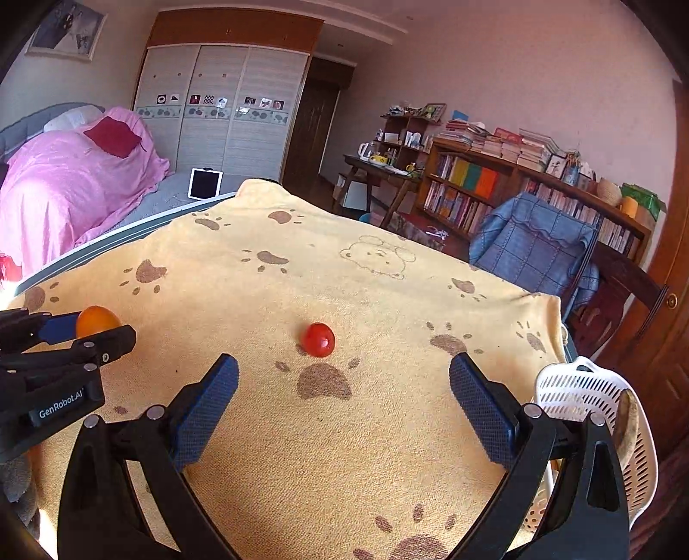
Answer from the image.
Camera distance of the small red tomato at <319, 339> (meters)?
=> Looks like 0.219m.
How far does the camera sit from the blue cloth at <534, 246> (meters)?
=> It's about 0.920m away.
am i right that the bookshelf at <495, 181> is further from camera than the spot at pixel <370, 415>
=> yes
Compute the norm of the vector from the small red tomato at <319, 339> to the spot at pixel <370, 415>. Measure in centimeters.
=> I get 7.5cm.
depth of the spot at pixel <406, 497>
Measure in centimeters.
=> Estimated at 13.1cm.
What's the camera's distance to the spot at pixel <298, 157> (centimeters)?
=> The camera is 491.6cm from the spot at pixel <298, 157>.
